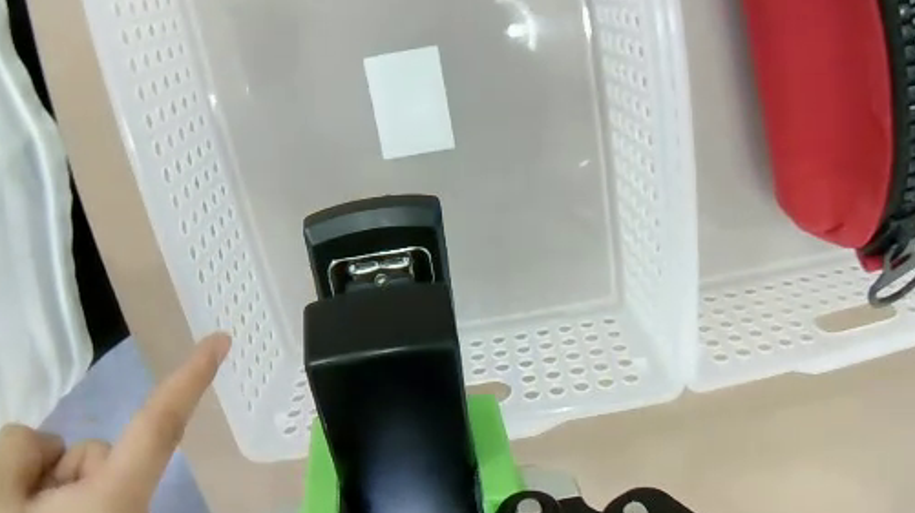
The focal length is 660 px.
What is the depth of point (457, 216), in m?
0.320
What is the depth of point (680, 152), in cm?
23.2
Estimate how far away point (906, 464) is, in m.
0.395
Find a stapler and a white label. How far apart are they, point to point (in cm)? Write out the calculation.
Stapler: pixel (384, 413), depth ≈ 11.4 cm
White label: pixel (408, 103), depth ≈ 30.1 cm
Difference in the image plane ≈ 10.1 cm
Depth difference = 30.1 - 11.4 = 18.7 cm
Total distance = sqrt(difference in the image plane^2 + depth difference^2) = sqrt(10.1^2 + 18.7^2) = 21.3 cm
